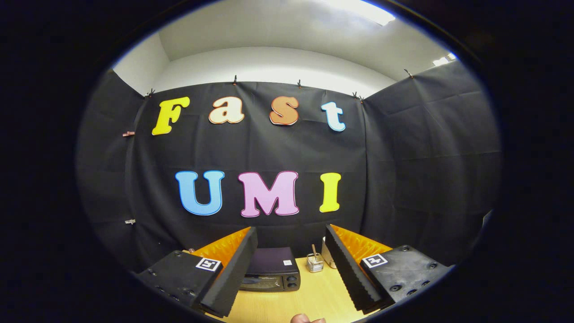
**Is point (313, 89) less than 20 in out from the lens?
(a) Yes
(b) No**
b

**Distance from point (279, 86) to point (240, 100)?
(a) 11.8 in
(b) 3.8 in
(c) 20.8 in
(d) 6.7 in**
a

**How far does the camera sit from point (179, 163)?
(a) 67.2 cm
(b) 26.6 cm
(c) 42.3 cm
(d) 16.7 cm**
a

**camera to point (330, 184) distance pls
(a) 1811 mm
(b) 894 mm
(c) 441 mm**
b

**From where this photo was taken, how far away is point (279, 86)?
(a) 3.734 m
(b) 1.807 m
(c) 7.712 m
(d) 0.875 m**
d

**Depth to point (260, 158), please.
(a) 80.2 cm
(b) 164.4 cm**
a

